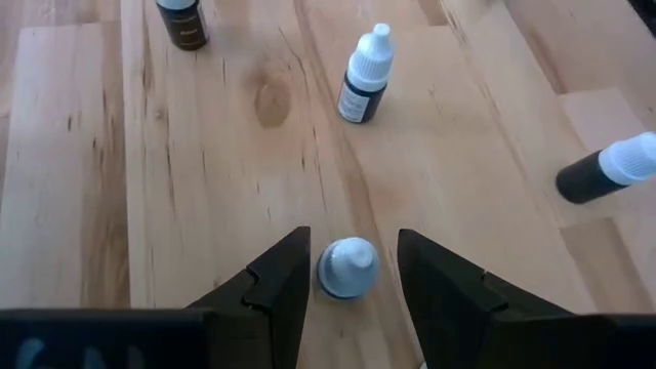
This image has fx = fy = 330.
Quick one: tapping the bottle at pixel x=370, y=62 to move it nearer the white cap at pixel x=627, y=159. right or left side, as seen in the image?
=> left
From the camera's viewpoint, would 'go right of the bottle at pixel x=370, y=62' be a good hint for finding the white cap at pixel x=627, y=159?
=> yes
